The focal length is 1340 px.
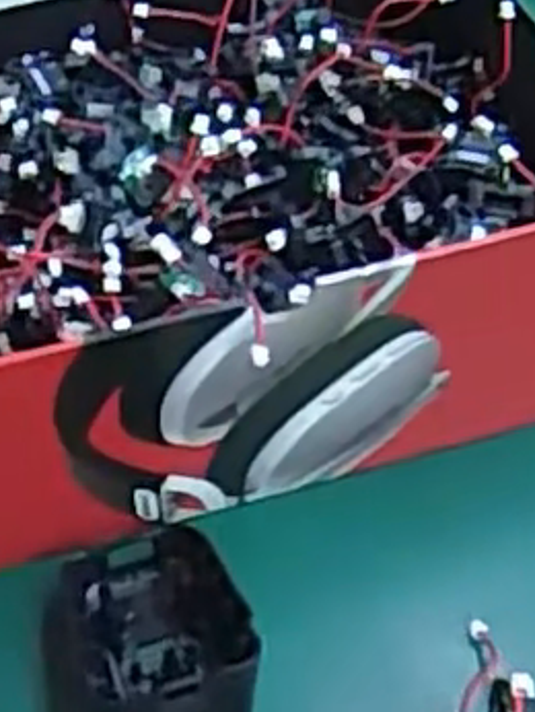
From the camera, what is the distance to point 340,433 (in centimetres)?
40.3

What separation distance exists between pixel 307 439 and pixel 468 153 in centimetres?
10.7

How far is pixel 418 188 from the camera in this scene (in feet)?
1.423

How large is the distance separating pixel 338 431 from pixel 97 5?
0.613ft

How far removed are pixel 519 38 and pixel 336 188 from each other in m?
0.073

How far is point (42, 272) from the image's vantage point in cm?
39.1

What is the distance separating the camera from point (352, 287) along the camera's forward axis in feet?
1.175

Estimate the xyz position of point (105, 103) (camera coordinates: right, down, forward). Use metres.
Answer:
(-0.056, -0.088, 0.460)

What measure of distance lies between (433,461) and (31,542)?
0.410 feet

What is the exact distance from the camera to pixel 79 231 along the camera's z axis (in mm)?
400

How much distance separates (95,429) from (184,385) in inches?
1.08

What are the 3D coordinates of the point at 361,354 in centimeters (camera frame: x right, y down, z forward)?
(2.6, -0.1, 37.9)

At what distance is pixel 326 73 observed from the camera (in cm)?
45.0

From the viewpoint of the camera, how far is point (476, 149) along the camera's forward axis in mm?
429

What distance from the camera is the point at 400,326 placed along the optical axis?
37.5 cm

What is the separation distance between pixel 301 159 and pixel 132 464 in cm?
11.2

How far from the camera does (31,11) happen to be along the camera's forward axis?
473mm

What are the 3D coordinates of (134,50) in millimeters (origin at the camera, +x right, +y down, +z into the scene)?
(-49, -113, 487)
